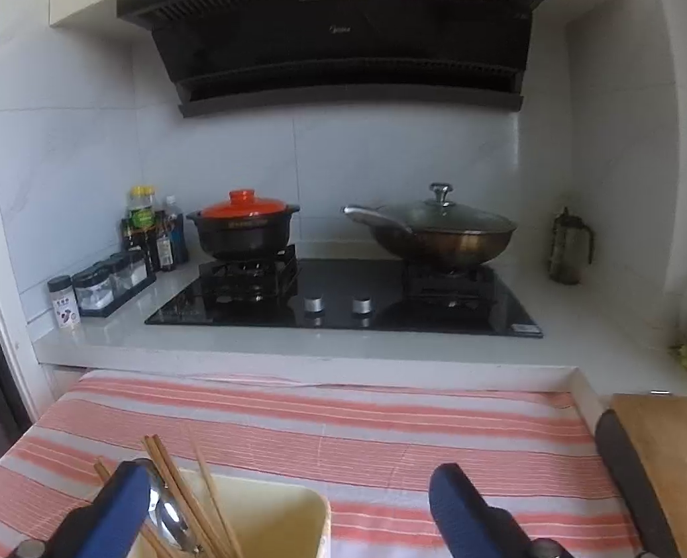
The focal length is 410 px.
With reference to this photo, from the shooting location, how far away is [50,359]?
2.231 feet

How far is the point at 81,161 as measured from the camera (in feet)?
2.77

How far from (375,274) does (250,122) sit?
1.832 feet

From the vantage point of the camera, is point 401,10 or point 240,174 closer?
point 401,10

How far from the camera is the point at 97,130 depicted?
89.8cm

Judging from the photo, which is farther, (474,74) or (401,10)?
(474,74)

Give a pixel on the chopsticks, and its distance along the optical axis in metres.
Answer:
(209, 530), 0.267 metres

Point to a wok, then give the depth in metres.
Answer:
(434, 229), 0.720 metres

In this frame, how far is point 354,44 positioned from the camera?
855 mm

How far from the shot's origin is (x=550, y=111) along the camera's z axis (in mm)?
990

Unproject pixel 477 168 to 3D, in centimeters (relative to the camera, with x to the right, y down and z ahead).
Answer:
(37.4, -31.6, 106.6)

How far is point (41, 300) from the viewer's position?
2.324 ft

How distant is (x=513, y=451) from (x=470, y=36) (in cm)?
86.8

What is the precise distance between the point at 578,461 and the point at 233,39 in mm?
1070

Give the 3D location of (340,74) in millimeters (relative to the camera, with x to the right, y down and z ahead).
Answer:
(7, -518, 933)

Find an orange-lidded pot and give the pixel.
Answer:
[244,229]

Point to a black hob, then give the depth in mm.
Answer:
[342,298], 828 mm

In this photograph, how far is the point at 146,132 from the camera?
1.10 metres

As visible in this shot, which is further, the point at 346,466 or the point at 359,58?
the point at 359,58

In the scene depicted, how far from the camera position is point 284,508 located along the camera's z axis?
11.02 inches

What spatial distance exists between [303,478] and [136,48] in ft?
4.20
